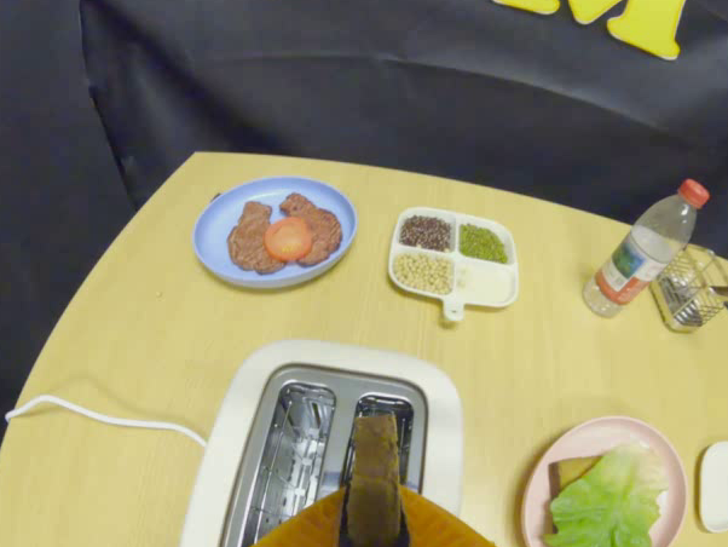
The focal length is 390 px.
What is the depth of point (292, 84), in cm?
54.5
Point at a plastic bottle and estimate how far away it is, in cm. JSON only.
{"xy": [665, 224], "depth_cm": 32.9}
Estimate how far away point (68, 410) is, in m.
0.290
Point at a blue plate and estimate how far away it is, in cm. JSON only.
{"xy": [267, 191], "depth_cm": 48.9}
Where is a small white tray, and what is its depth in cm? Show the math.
Position in the image: (483, 278)
Edge pixels: (388, 255), (517, 277)
Size in pixels = √((517 − 388)² + (277 − 255)²) = 131 px
Physical size ≈ 16.1 cm
Distance from the camera = focal length × physical size / size in pixels = 390 × 16.1 / 131 = 47.9 cm
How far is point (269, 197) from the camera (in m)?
0.487
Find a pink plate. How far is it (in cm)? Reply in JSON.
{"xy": [590, 439], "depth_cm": 33.1}
